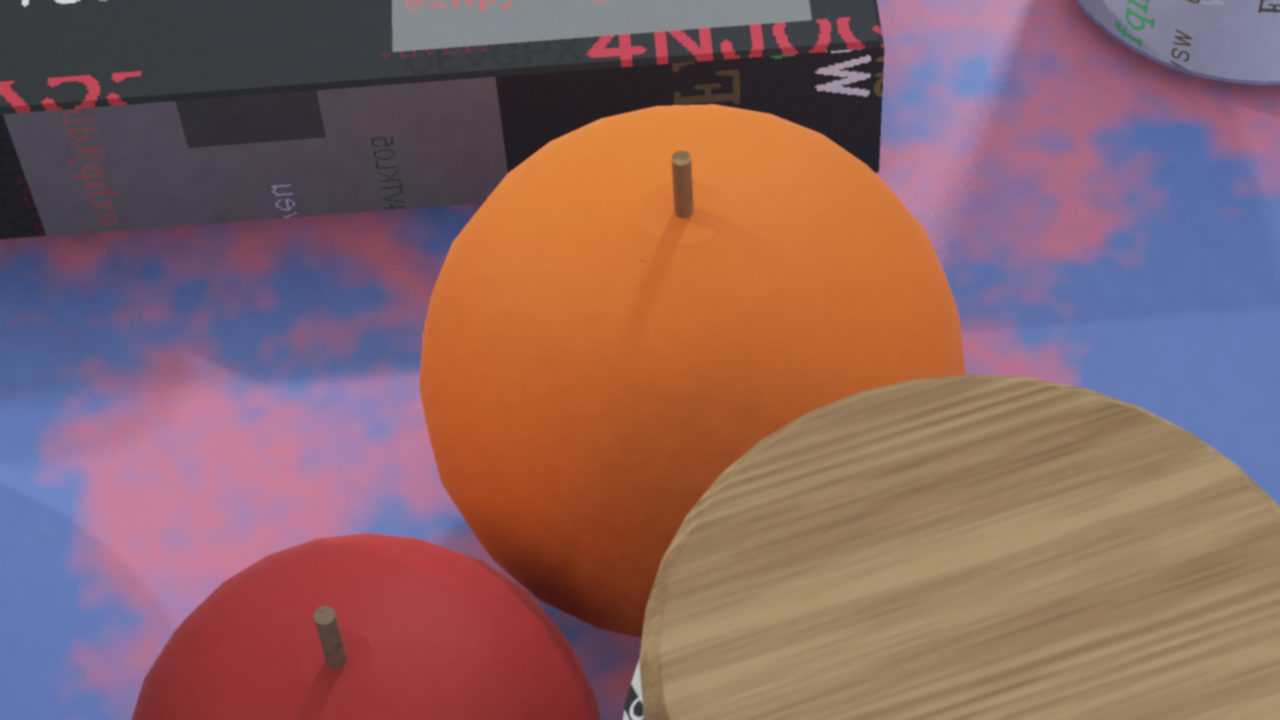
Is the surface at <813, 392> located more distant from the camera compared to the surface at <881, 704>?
yep

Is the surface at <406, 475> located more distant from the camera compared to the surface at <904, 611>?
yep

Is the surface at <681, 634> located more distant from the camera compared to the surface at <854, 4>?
nope

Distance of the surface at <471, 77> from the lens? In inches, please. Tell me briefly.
That's 15.6 inches.

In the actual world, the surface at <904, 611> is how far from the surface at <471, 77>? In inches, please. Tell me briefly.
Approximately 7.2 inches.

